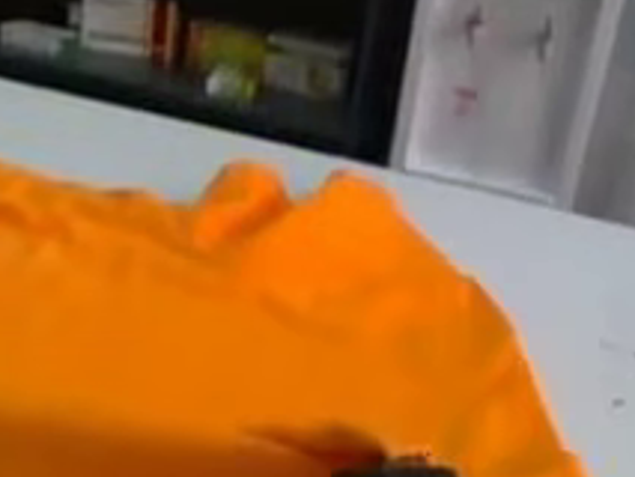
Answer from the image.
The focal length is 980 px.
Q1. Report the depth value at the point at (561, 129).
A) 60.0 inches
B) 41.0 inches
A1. A

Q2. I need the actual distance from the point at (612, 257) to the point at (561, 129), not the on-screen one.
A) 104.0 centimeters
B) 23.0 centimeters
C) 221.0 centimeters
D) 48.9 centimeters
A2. A

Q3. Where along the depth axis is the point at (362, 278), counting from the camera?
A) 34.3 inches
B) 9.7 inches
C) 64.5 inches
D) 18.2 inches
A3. D

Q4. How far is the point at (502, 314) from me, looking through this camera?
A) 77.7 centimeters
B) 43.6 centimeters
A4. B

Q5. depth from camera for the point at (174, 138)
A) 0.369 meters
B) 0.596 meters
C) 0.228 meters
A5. B

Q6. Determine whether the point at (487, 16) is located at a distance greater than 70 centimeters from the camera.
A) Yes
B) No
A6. A

